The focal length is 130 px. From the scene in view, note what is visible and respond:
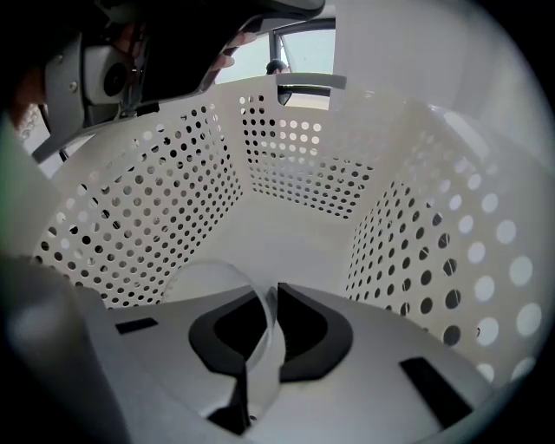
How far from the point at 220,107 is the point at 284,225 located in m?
0.22

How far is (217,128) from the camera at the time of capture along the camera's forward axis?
155 mm

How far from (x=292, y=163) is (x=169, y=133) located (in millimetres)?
168

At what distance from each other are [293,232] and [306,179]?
9.6cm

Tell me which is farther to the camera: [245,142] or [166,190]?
[245,142]

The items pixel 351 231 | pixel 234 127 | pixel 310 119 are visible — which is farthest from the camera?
pixel 351 231

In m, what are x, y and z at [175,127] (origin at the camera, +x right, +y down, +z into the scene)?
(-0.114, -0.103, 0.105)

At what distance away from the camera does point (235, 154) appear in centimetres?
20.4

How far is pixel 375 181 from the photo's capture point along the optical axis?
0.512 feet

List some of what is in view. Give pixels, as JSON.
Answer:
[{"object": "flimsy cup", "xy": [207, 279]}, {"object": "basket", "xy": [156, 199]}]

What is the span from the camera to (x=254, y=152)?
0.20 meters

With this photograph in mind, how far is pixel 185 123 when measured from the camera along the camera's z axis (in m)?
0.11

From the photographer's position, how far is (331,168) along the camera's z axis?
0.18 meters

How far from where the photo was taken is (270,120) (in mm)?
161

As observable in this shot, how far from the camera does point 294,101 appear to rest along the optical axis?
1314mm

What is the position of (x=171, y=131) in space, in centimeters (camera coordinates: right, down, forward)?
(-11.7, -9.8, 10.2)

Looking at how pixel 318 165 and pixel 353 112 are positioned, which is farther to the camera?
pixel 318 165

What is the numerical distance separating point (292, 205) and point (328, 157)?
110 mm
